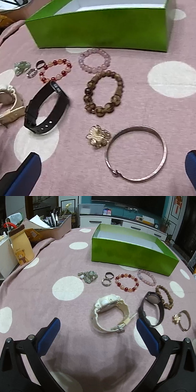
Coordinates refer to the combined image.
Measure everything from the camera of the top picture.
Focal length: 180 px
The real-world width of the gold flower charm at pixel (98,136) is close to 2.3 cm.
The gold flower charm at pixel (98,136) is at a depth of 17.7 cm.
